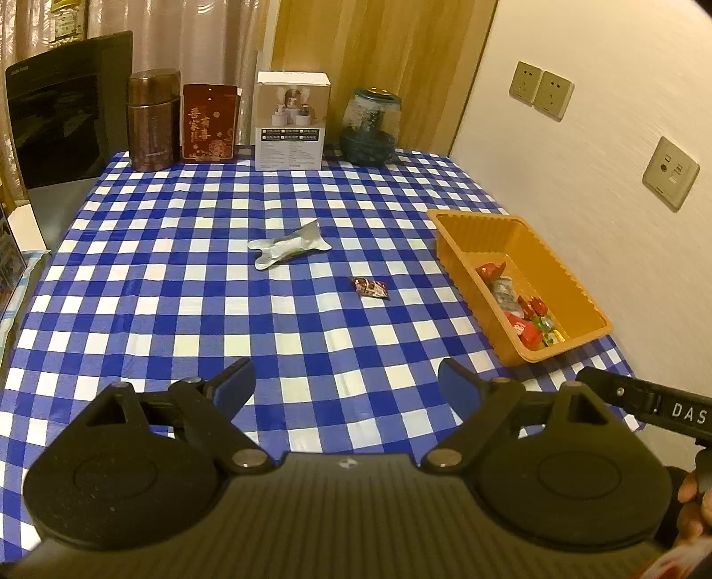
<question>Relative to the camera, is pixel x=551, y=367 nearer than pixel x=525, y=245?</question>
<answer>yep</answer>
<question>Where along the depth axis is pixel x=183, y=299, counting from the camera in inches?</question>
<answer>approximately 14.0 inches</answer>
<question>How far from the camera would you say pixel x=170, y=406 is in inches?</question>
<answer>approximately 3.1 inches</answer>
